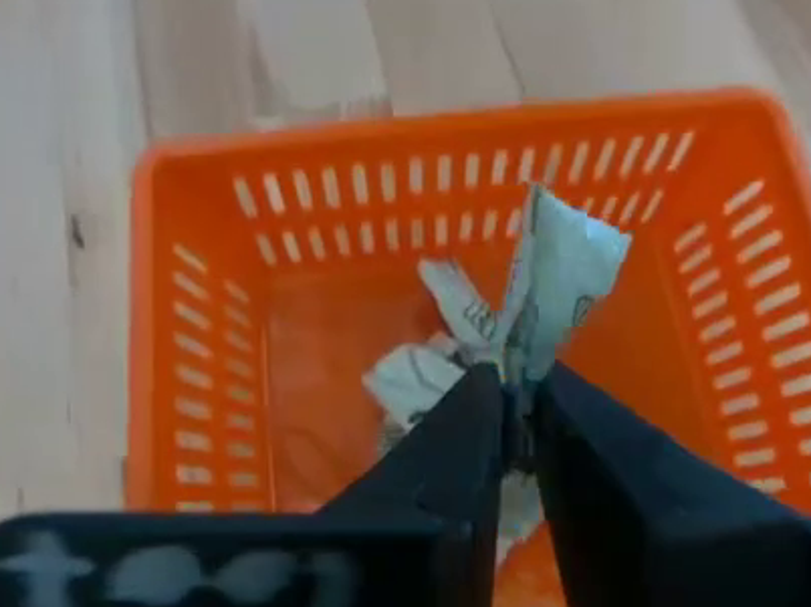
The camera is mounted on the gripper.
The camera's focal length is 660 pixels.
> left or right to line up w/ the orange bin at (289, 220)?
Left, judging by the image.
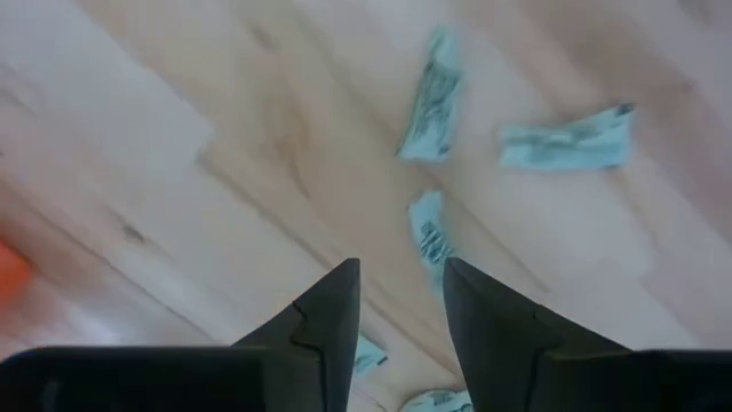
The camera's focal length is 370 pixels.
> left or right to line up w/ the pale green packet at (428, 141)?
Right, judging by the image.
